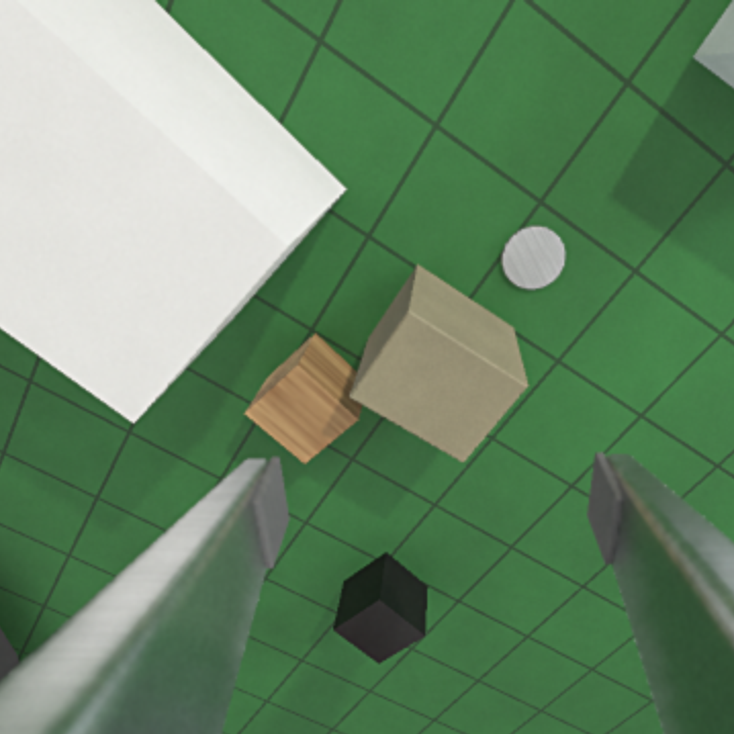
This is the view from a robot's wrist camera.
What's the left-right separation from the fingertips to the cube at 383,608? Left: 0.020 meters.
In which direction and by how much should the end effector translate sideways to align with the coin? Right: 0.033 meters.
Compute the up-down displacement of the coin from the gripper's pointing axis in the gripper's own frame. Up: 0.023 meters.
